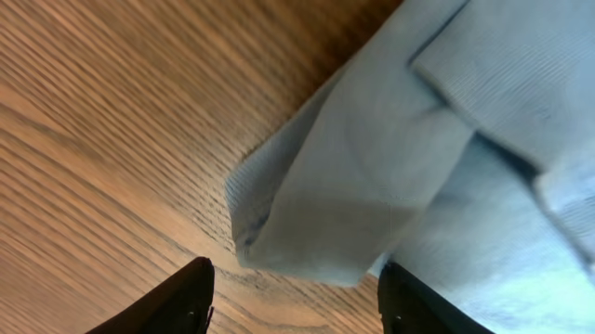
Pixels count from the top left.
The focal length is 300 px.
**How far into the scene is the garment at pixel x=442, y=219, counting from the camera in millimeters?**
97 millimeters

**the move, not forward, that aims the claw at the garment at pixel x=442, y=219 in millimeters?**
right: 48 millimeters, up: 14 millimeters

